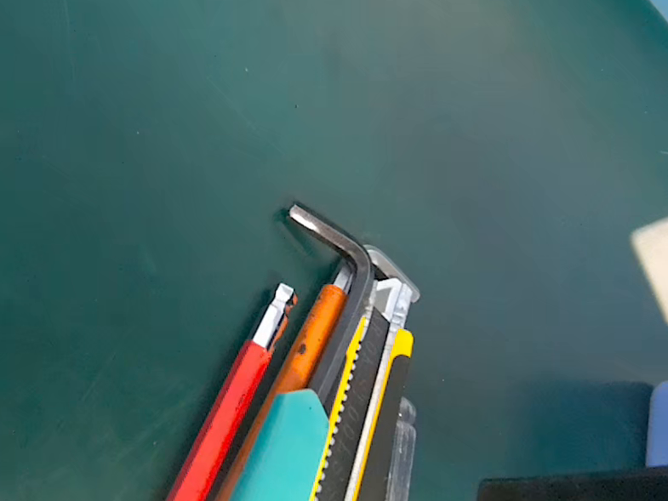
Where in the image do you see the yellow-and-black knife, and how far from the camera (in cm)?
(336,469), 20.5 cm

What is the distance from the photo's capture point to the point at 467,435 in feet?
0.921

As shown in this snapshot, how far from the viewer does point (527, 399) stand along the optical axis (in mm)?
311

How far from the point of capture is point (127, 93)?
20.1cm

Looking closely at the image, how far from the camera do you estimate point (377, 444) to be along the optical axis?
0.216 m

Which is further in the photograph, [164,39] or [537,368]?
[537,368]

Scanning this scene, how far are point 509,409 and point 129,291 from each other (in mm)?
196

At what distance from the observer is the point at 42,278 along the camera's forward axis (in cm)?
17.2

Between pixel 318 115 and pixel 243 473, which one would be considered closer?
pixel 243 473

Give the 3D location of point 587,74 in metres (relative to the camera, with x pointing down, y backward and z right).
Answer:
(-0.111, -0.414, 0.162)

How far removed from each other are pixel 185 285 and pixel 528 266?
0.201 meters

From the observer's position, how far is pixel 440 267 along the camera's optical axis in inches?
11.41

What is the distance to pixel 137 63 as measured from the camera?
0.675 ft

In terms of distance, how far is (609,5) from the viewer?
0.453 m

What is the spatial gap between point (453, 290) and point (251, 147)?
12.2 centimetres

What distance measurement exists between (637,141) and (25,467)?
1.386 feet

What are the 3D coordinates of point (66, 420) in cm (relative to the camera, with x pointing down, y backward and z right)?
(5.0, -17.0, -8.5)
